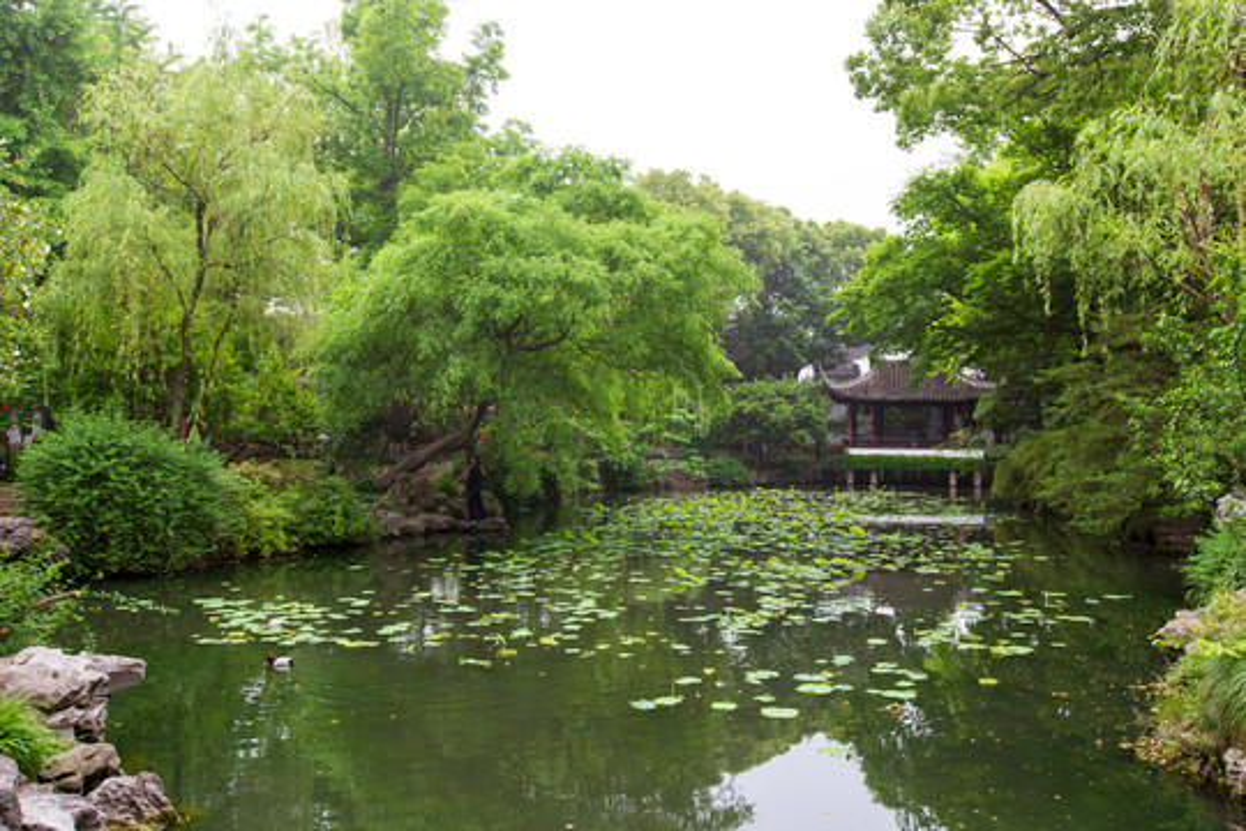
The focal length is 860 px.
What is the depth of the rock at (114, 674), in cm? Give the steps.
Opposite edges: (89, 665), (146, 665)
True span ≈ 32.4 cm
Apparent span = 146 - 89 = 57 px
Depth = focal length · true span / apparent span = 860 · 32.4 / 57 = 488.8 cm
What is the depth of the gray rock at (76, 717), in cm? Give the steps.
Opposite edges: (45, 723), (107, 705)
True span ≈ 29.4 cm
Apparent span = √((107 - 45)² + (723 - 705)²) = 65 px
Depth = focal length · true span / apparent span = 860 · 29.4 / 65 = 389.0 cm
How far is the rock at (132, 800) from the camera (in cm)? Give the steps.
Opposite edges: (88, 799), (170, 800)
True span ≈ 33.2 cm
Apparent span = √((170 - 88)² + (800 - 799)²) = 82 px
Depth = focal length · true span / apparent span = 860 · 33.2 / 82 = 348.2 cm
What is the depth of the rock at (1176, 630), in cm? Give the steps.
Opposite edges: (1160, 649), (1198, 611)
True span ≈ 34.8 cm
Apparent span = √((1198 - 1160)² + (649 - 611)²) = 54 px
Depth = focal length · true span / apparent span = 860 · 34.8 / 54 = 554.2 cm
